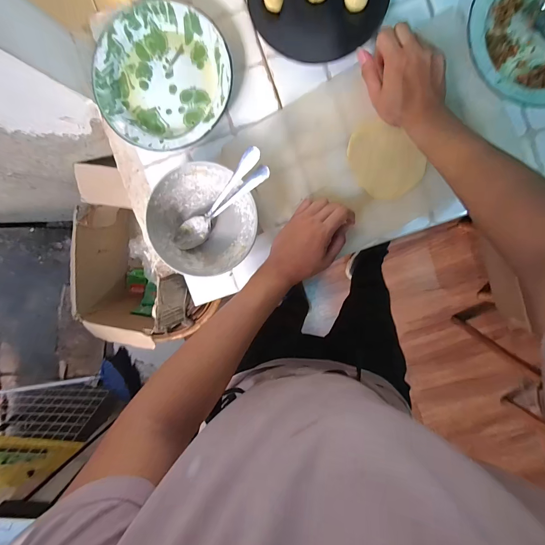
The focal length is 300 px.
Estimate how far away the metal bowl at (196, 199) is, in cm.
47.3
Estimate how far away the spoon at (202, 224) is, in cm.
45.3
